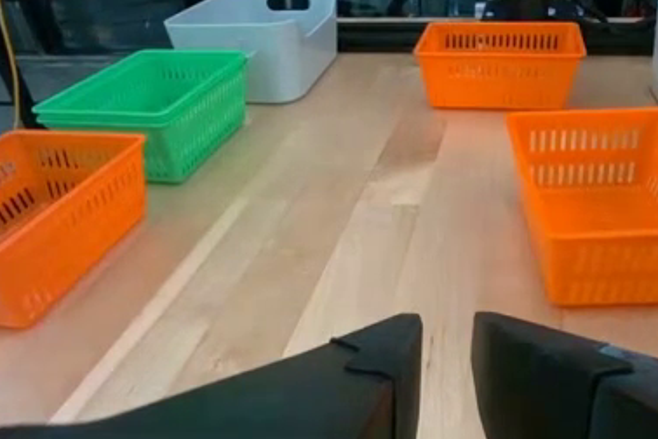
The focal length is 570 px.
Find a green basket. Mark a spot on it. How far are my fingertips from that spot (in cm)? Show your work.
Where the fingertips would meet: pixel (449, 341), depth ≈ 11.0 cm
Green basket: pixel (166, 81), depth ≈ 54.9 cm
Forward = object depth - fingertip depth = 54.9 - 11.0 = 43.9 cm
Right of the fingertips ≈ -23.6 cm
Down from the fingertips ≈ -17.7 cm
Straight-line distance = sqrt(forward^2 + right^2 + down^2) = sqrt(43.9^2 + (-23.6)^2 + (-17.7)^2) = 52.9 cm
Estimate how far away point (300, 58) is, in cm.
59.2
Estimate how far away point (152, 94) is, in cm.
54.5
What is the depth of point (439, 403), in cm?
28.1
